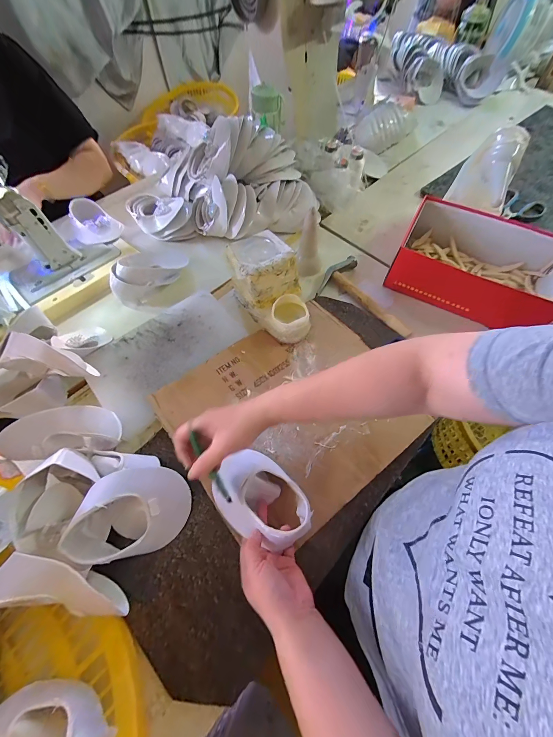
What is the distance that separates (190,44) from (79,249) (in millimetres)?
2134

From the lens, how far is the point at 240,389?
20.41 inches

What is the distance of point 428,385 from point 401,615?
208 mm

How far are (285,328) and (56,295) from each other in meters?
0.534

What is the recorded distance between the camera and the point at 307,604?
1.062 feet

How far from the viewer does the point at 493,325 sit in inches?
24.17

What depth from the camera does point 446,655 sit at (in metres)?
0.183

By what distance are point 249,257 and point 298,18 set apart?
0.663 m

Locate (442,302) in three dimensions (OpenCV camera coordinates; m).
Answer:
(0.365, -0.145, 0.632)

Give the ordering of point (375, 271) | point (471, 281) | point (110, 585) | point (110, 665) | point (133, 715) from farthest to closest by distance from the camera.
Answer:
point (375, 271) → point (471, 281) → point (110, 585) → point (110, 665) → point (133, 715)

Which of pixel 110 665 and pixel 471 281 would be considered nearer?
pixel 110 665

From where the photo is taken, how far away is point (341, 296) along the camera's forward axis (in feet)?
2.112

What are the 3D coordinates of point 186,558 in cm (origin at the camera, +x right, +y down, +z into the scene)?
(-13.0, 27.5, 41.6)

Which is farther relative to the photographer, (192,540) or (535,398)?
(192,540)

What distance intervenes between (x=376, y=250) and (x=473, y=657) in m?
0.759

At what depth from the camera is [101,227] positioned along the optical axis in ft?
2.455

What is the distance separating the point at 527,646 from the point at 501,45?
195.5 cm

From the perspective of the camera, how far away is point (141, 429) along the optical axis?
1.679 ft

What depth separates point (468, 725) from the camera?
0.513 feet

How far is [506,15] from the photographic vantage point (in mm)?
1223

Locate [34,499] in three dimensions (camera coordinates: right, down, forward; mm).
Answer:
(-342, 186, 406)

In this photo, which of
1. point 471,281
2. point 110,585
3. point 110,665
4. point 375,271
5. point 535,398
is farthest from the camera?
point 375,271

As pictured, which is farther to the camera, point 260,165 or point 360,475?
point 260,165
